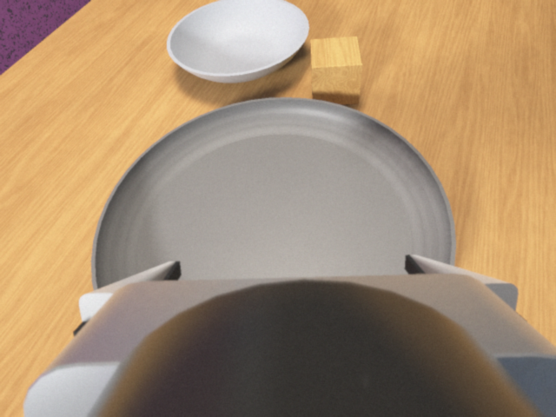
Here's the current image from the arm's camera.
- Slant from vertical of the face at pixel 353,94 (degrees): 0
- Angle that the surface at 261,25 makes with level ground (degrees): 36
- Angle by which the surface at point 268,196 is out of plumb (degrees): 90
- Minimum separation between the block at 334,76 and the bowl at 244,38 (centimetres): 1.0
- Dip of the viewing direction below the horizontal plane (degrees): 55
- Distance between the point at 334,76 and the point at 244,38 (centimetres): 12.9
